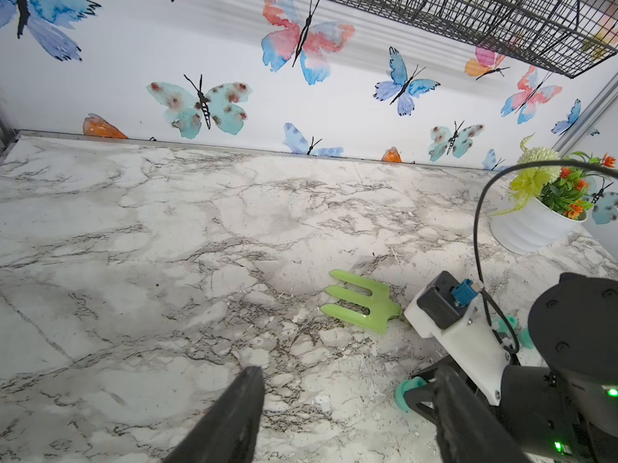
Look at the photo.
**How far should the hand move laterally to line up with the green hand fork near (x=383, y=310)?**
0.052 m to the right

**Determine the axial distance between the fingertips and the green hand fork near (x=383, y=310).**
0.220 m

